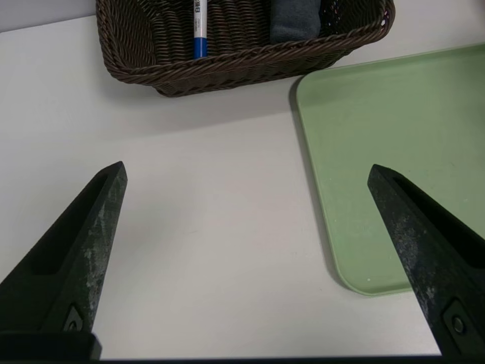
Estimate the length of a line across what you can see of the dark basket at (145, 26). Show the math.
Actual size ~ 25.9 cm
Opposite edges: (101, 48), (356, 48)
Apparent size = 356 - 101 = 255 px
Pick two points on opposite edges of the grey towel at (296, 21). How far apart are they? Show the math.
Actual size ~ 5.7 cm
Opposite edges: (271, 21), (320, 21)
Apparent size = 320 - 271 = 49 px
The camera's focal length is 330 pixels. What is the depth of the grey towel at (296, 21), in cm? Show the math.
Distance = focal length * actual size / apparent size = 330 * 5.7 / 49 = 38.4 cm
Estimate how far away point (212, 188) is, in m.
0.386
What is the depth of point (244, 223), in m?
0.370
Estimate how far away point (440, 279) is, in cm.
8.3
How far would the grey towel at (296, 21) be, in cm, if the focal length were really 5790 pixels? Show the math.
Distance = focal length * actual size / apparent size = 5790 * 5.7 / 49 = 673.5 cm
